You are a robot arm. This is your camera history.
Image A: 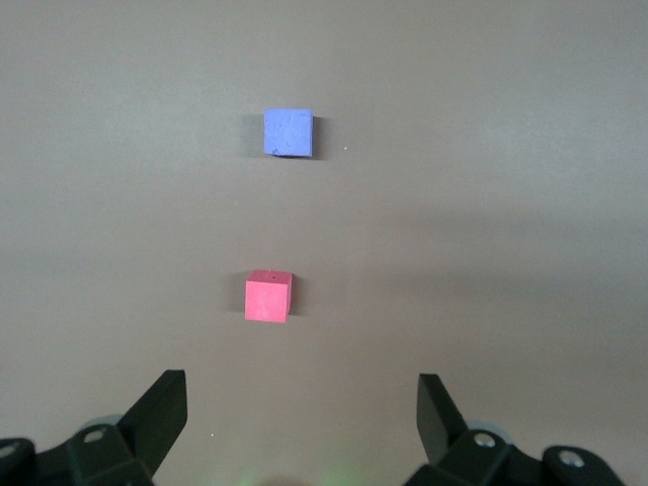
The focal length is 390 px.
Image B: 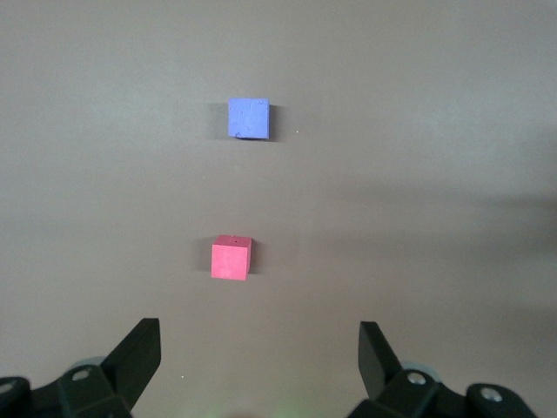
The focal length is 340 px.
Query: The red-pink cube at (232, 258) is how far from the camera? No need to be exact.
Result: 57cm
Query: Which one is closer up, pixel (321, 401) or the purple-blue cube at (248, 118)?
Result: The purple-blue cube at (248, 118)
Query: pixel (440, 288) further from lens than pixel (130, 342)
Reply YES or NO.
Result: YES
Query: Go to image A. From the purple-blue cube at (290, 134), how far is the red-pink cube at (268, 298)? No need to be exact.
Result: 23cm
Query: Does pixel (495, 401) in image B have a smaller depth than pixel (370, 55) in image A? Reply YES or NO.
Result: YES
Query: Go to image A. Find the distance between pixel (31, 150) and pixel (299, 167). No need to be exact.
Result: 40cm
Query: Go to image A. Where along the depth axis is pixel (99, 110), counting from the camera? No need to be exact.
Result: 57cm
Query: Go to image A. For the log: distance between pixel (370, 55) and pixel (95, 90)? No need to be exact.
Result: 40cm
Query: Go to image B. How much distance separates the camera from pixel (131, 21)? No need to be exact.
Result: 55cm
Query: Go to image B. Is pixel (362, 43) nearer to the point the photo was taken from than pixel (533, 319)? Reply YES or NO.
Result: YES
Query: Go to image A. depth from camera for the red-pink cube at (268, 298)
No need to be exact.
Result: 57cm
